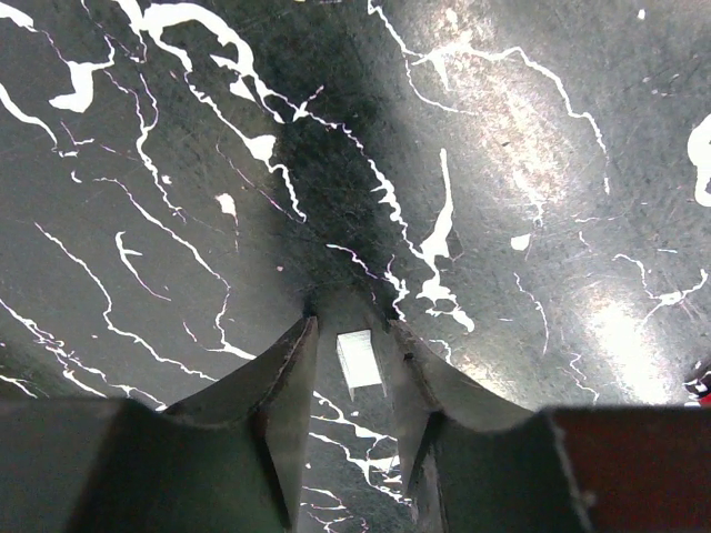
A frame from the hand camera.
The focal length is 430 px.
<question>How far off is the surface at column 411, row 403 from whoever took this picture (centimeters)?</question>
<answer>It's roughly 9.0 centimeters from the lens.</answer>
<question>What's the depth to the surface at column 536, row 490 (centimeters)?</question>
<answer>Maybe 3.9 centimeters.</answer>
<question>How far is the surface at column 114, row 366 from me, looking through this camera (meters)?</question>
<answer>Maybe 0.163 meters.</answer>
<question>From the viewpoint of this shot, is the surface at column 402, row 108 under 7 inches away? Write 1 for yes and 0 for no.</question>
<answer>1</answer>
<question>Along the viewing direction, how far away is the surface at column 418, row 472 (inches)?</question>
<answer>Roughly 3.2 inches from the viewpoint.</answer>
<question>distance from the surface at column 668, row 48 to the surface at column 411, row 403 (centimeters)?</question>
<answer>~10.8 centimeters</answer>
